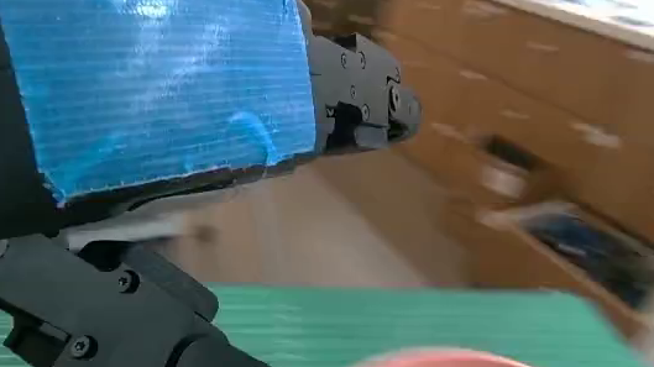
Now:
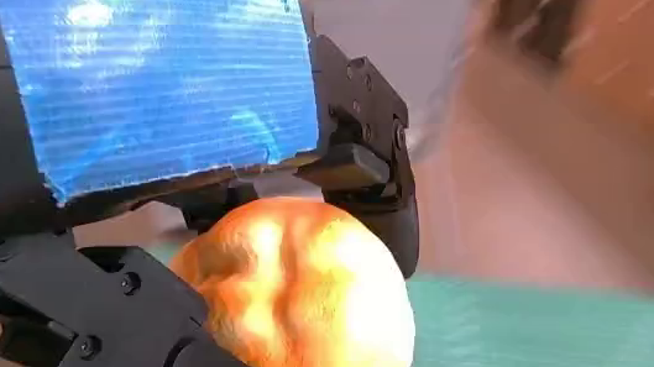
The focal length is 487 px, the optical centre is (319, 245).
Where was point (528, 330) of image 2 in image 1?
[337, 318]
